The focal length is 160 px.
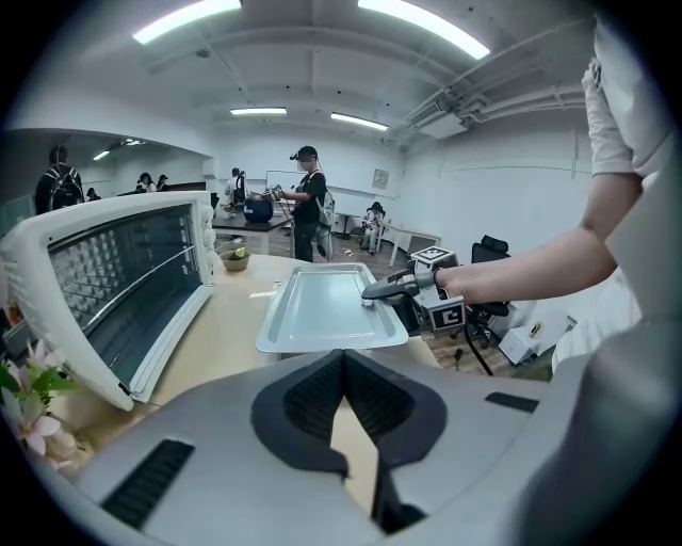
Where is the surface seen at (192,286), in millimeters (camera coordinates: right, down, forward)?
(-404, 36, 341)

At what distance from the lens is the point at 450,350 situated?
4.114 ft

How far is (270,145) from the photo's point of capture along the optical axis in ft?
11.880

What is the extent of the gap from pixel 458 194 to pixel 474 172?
501 millimetres

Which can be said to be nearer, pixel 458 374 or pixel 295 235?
pixel 458 374

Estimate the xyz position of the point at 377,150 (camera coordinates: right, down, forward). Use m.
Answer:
(1.052, -3.608, 4.027)

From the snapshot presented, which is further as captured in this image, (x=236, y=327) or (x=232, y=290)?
(x=232, y=290)

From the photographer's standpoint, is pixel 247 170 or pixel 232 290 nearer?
pixel 232 290

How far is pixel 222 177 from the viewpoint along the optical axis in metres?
3.762

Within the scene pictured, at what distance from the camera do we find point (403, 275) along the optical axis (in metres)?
0.291

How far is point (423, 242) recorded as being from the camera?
337.3 cm

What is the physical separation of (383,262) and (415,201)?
195.9 centimetres

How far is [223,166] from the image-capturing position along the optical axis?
3627 millimetres

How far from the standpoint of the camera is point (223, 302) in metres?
0.359

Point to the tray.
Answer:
(325, 309)

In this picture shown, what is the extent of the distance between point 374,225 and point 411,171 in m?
2.009

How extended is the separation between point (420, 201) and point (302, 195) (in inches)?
128.93

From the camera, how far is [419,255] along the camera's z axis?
29.5cm
